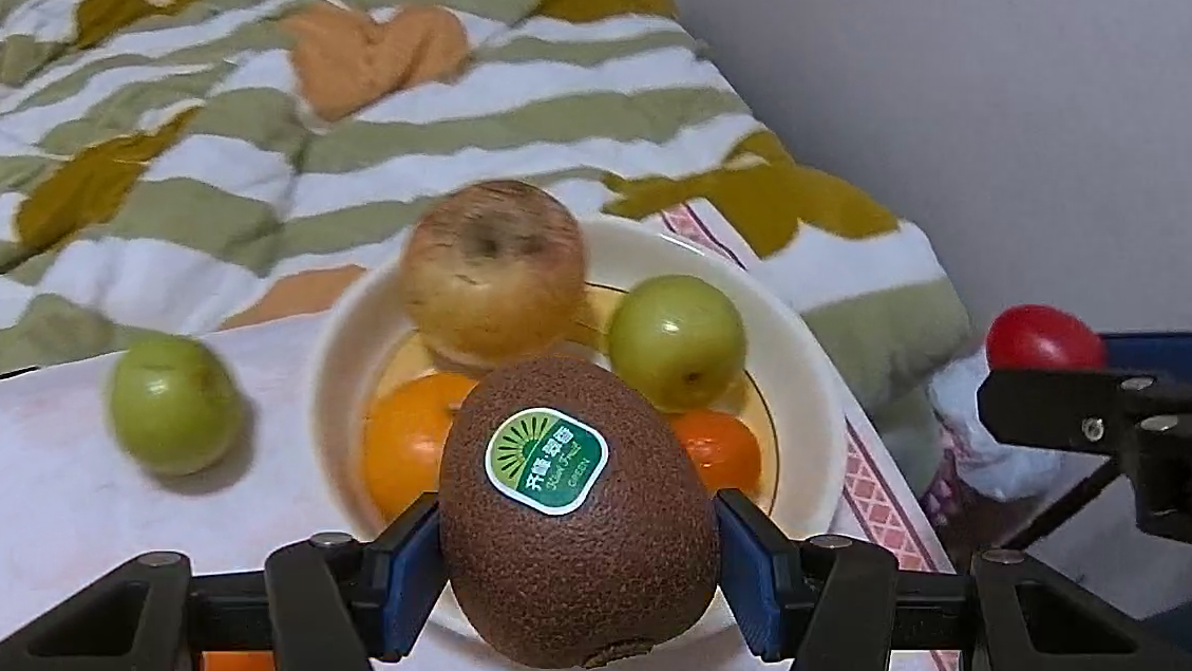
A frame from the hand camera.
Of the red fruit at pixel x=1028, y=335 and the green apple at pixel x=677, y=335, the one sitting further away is the green apple.
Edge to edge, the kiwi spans 4.6 centimeters.
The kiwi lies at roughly 12.4 centimeters from the camera.
